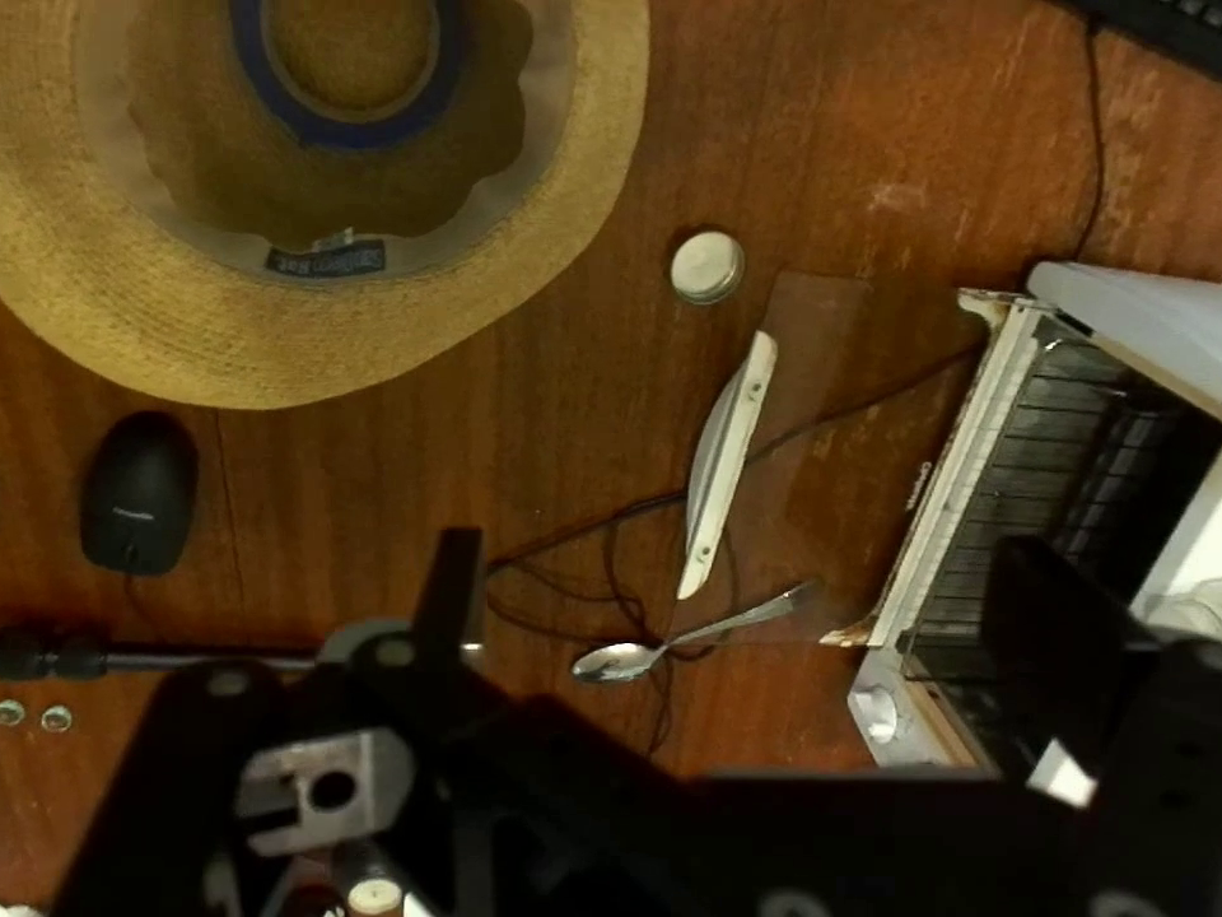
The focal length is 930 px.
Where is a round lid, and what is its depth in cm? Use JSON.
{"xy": [707, 268], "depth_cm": 55.2}
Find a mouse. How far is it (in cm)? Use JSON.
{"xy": [140, 492], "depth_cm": 54.1}
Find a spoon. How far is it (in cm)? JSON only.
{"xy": [619, 661], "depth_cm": 69.6}
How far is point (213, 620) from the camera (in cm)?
62.0
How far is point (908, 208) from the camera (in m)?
0.556
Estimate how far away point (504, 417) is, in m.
0.581
